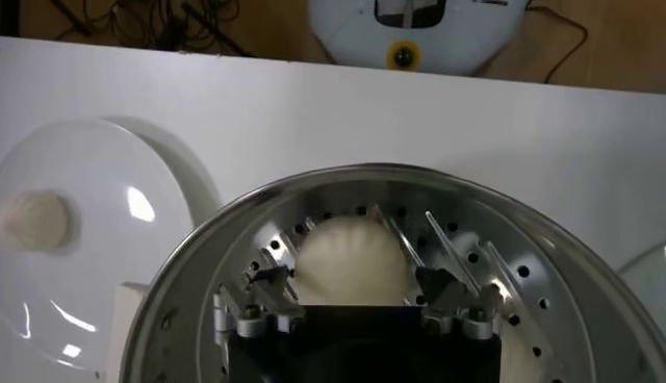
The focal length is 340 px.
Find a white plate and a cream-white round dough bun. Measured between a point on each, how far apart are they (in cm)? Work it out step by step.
White plate: at (81, 158), depth ~ 43.6 cm
Cream-white round dough bun: at (33, 214), depth ~ 43.2 cm
Gap in the image plane ~ 9.3 cm
Depth gap = 43.6 - 43.2 = 0.4 cm
Total distance = sqrt(gap in the image plane**2 + depth gap**2) = sqrt(9.3**2 + 0.4**2) = 9.3 cm
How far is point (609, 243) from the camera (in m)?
0.348
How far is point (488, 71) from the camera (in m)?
1.020
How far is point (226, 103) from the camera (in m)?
0.408
